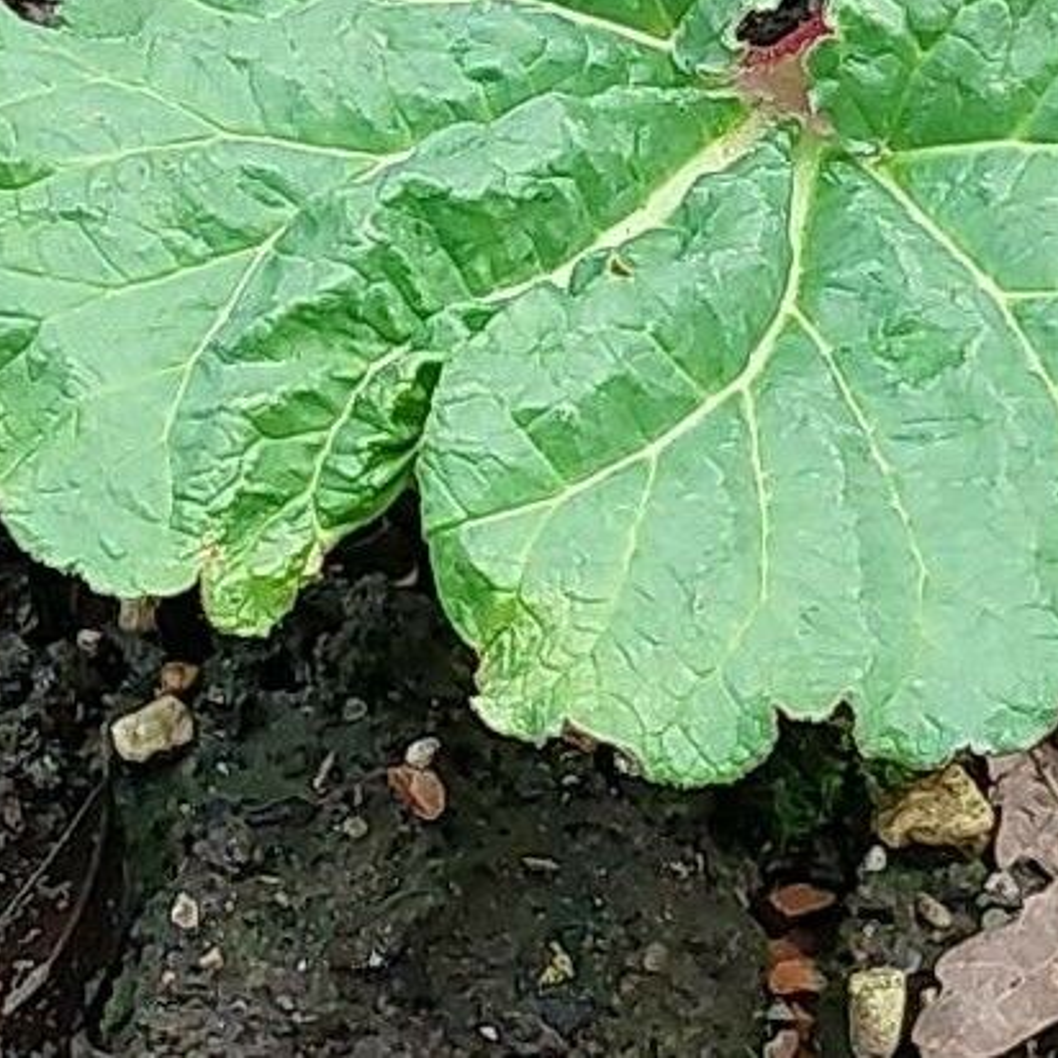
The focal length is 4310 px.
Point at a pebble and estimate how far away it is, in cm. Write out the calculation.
Position in the image: (938, 812)
Endpoints: (876, 820), (992, 807)
Size in the image = √((992 - 876)² + (820 - 807)²) = 117 px
Real size ≈ 2.4 cm
Distance from the camera = focal length · real size / size in the image = 4310 · 2.4 / 117 = 88.4 cm
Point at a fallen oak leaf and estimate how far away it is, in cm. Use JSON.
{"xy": [1049, 928], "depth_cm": 87.7}
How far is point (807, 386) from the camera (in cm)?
80.4
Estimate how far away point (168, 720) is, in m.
0.916
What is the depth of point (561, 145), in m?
0.826
